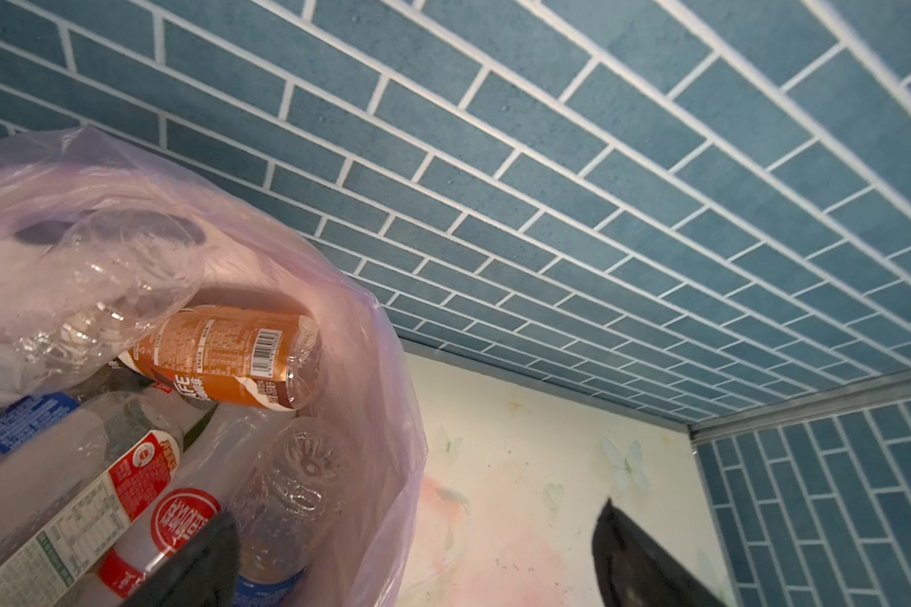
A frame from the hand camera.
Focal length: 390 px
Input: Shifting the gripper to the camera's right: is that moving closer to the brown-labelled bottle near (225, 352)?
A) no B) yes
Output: A
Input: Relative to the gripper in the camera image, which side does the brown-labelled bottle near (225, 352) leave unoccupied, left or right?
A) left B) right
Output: B
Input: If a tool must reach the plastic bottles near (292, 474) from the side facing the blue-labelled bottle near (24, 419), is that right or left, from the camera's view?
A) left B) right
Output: A
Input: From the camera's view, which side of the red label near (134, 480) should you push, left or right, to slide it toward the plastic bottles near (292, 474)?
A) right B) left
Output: B
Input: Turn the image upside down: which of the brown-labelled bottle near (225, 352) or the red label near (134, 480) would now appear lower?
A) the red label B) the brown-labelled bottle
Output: B
